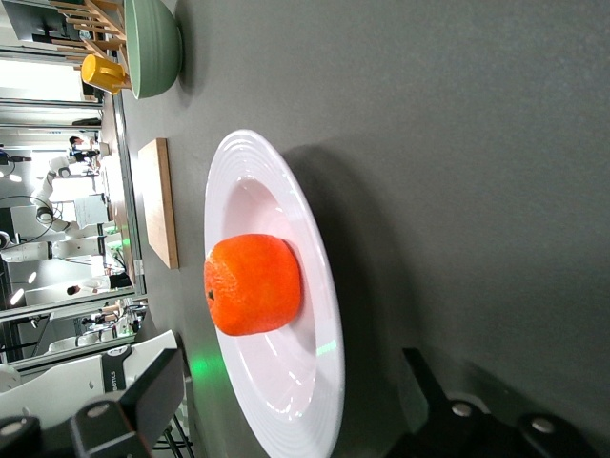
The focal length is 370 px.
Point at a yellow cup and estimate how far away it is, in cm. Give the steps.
Location: (102, 73)
Opposite edges: (100, 88), (111, 61)
Size in the image = √((111 - 100)² + (88 - 61)²) = 29 px
Actual size ≈ 6.7 cm
Distance from the camera = focal length · actual size / size in the image = 370 · 6.7 / 29 = 85.5 cm
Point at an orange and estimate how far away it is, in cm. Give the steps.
Location: (251, 269)
Opposite edges: (245, 235), (261, 331)
Size in the image = √((261 - 245)² + (331 - 235)²) = 97 px
Actual size ≈ 6.2 cm
Distance from the camera = focal length · actual size / size in the image = 370 · 6.2 / 97 = 23.6 cm
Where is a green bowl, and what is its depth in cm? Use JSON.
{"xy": [151, 29], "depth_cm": 42.6}
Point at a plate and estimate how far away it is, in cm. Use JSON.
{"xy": [287, 371], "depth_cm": 25.6}
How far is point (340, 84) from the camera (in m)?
0.193
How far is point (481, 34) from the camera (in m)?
0.123
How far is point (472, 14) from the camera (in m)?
0.125
